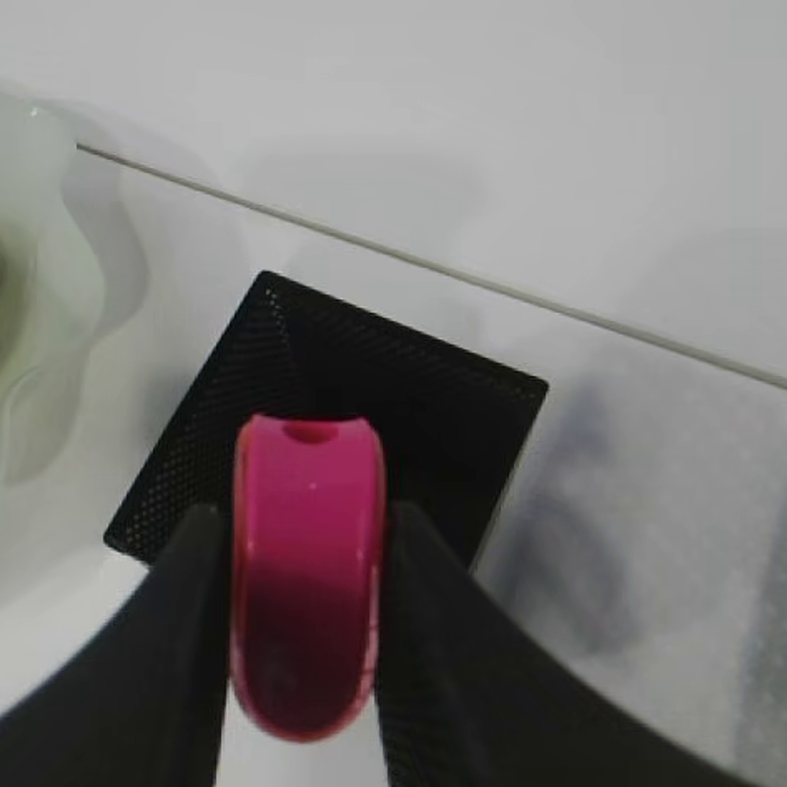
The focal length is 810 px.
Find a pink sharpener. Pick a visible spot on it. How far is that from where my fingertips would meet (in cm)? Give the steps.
Where the fingertips would meet: at (298, 527), depth ≈ 12.1 cm
Pink sharpener: at (308, 488), depth ≈ 10.6 cm
Ahead = object depth - fingertip depth = 10.6 - 12.1 = -1.5 cm
Right of the fingertips ≈ 0.1 cm
Down from the fingertips ≈ -0.8 cm
Distance = √(ahead² + right² + down²) = √((-1.5)² + 0.1² + (-0.8)²) = 1.7 cm
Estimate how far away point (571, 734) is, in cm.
6.5
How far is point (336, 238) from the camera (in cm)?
32.4
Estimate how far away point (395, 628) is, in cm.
9.7
